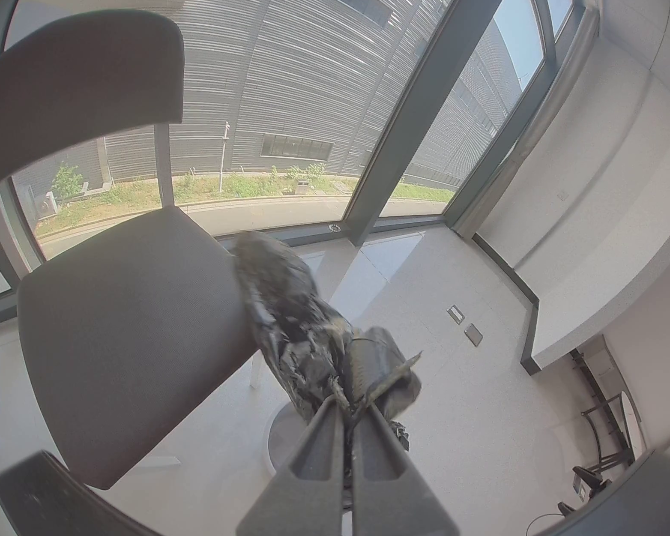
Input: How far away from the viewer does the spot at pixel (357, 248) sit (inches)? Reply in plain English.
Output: Seen from the camera, the spot at pixel (357, 248) lies at a depth of 51.4 in.
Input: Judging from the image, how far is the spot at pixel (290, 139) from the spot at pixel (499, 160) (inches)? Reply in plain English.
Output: The Euclidean distance from the spot at pixel (290, 139) to the spot at pixel (499, 160) measures 79.8 in.
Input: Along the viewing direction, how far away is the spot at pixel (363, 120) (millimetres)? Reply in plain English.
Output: The spot at pixel (363, 120) sits 871 mm from the camera.
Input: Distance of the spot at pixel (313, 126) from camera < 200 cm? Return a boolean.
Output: True
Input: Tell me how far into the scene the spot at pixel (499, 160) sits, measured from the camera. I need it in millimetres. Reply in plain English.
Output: The spot at pixel (499, 160) sits 1685 mm from the camera.
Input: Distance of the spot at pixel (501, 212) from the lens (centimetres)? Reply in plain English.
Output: The distance between the lens and the spot at pixel (501, 212) is 200.7 cm.
